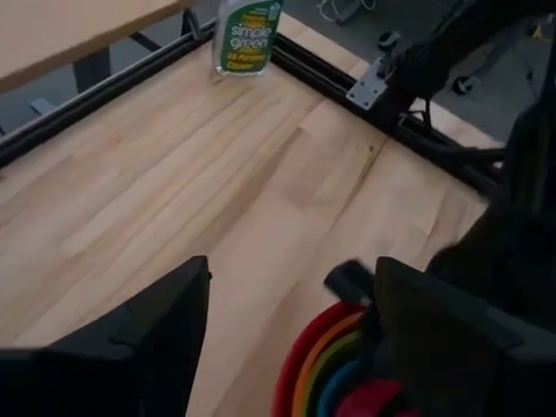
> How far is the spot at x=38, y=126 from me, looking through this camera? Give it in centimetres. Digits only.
50.0
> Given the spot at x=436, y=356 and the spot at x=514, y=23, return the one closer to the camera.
spot at x=436, y=356
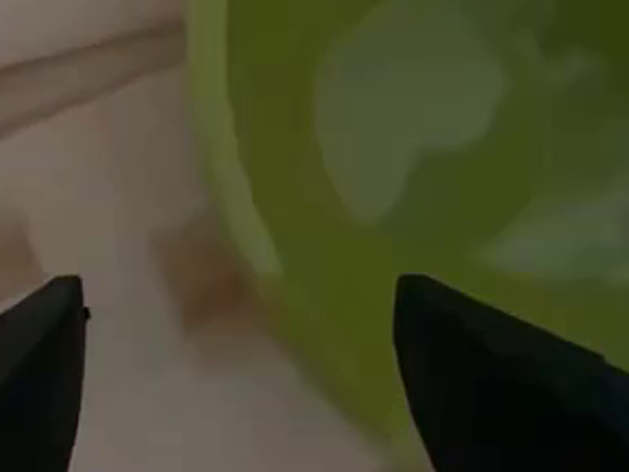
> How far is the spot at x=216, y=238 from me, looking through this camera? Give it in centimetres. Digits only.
21.9
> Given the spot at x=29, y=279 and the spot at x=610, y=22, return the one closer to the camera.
spot at x=29, y=279
